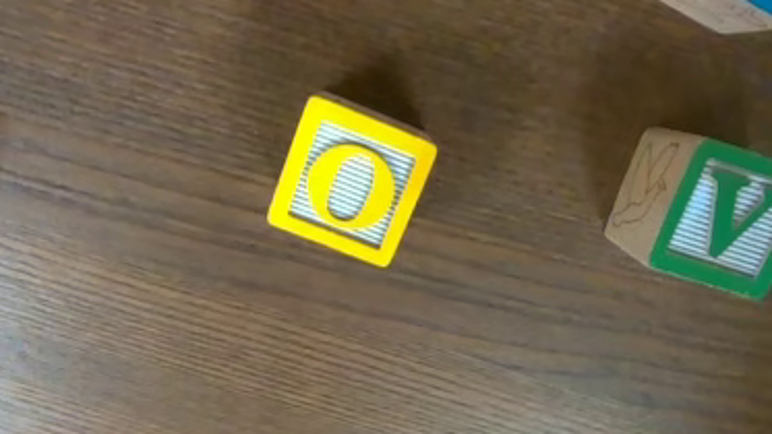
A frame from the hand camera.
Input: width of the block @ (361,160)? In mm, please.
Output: 30
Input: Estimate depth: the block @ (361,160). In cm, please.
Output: 14.7
